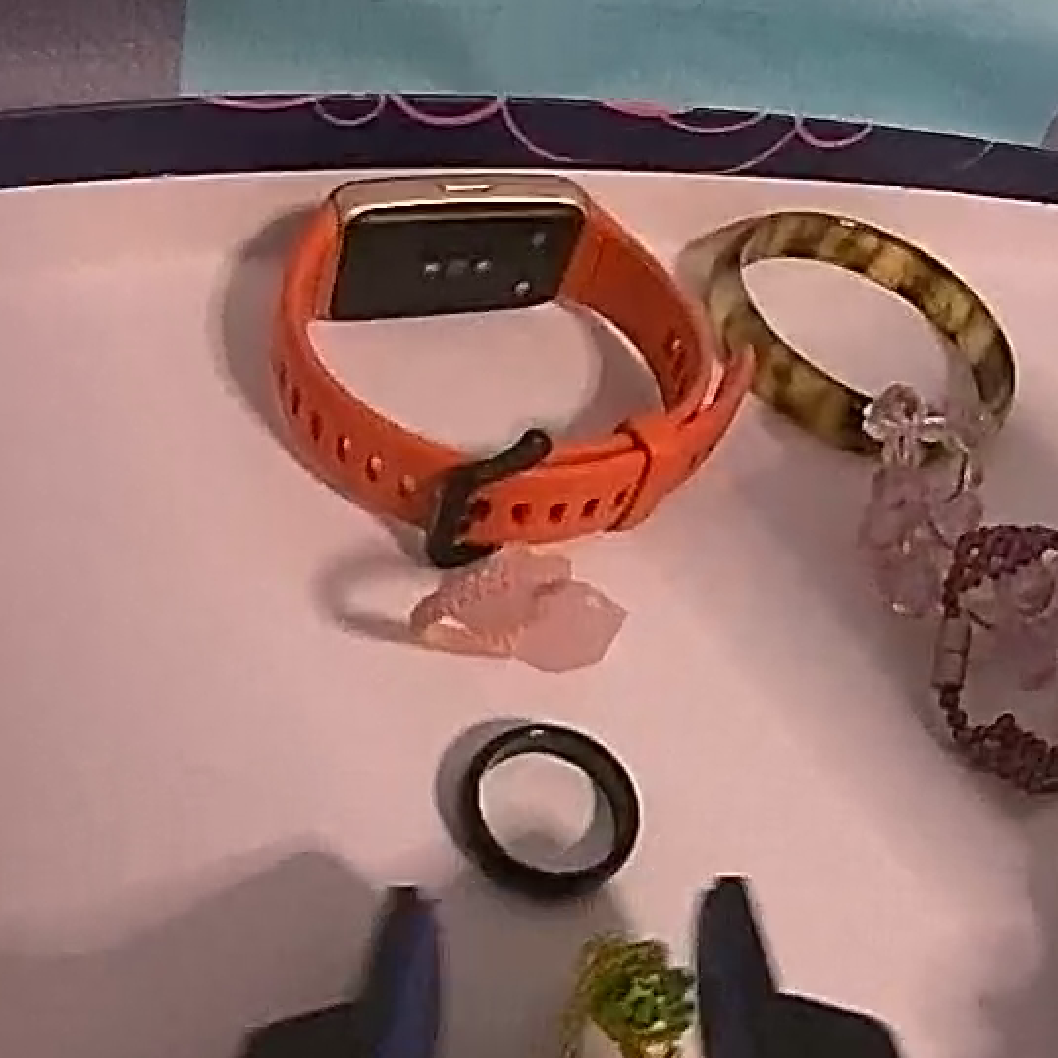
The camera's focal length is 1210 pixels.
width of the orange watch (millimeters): 67
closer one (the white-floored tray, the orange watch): white-floored tray
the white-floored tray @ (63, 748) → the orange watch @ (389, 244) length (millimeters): 91
